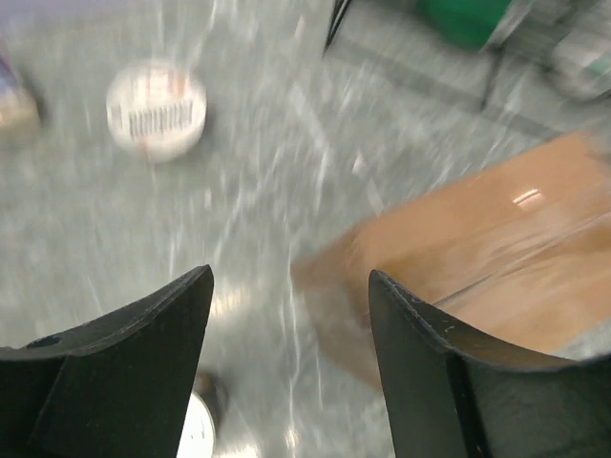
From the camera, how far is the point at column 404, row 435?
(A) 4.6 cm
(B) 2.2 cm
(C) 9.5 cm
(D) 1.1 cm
C
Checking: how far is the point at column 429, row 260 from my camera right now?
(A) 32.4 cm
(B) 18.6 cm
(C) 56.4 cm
B
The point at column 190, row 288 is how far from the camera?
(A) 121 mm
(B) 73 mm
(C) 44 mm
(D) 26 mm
A
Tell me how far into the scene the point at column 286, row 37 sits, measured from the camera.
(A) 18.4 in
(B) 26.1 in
A
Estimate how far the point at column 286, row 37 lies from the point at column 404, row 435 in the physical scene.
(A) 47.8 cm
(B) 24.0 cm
A
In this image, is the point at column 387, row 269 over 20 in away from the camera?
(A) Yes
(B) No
B
